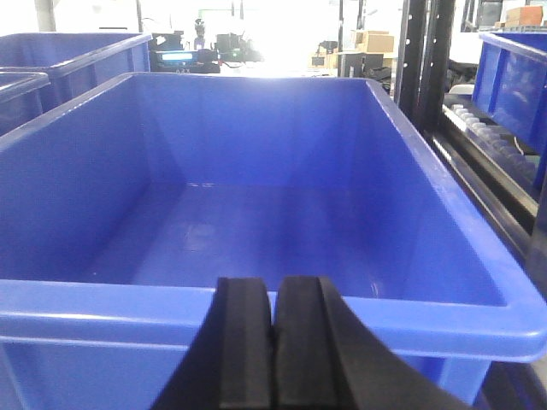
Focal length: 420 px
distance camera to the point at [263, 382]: 0.071 m
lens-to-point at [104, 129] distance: 0.508 m
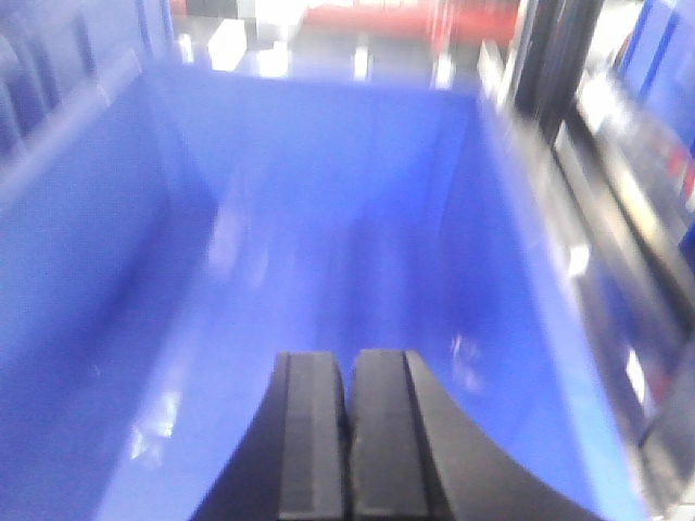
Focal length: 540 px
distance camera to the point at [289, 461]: 0.078 m
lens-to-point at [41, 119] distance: 0.597 m
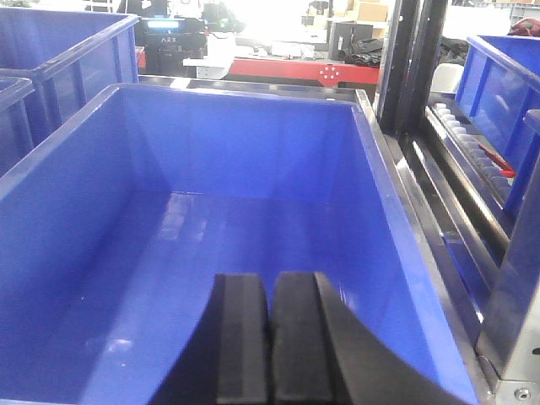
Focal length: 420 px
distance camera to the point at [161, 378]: 0.398 m
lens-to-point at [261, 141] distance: 0.633 m
